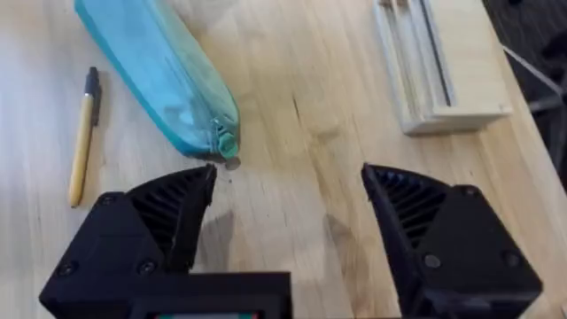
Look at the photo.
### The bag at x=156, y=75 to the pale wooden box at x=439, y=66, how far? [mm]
316 mm

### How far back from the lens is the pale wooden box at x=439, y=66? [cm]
38.3 cm

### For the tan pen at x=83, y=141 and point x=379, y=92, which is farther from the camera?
point x=379, y=92

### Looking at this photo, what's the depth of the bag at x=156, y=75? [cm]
31.1 cm

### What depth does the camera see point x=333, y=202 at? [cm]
36.1 cm

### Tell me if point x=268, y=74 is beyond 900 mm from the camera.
no

